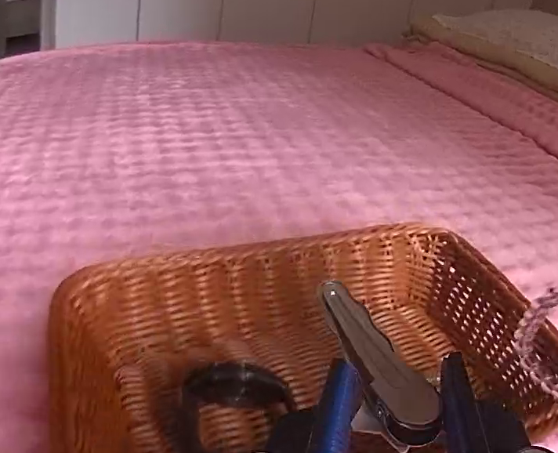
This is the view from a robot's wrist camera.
the point at (84,288) camera depth (cm):
28
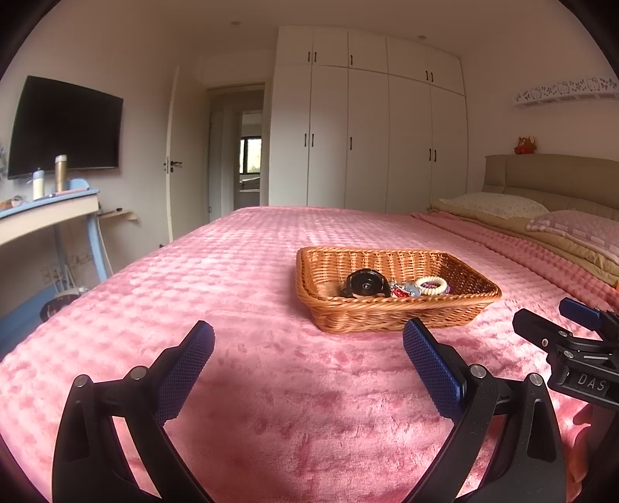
the point at (283,274) camera depth (cm):
44
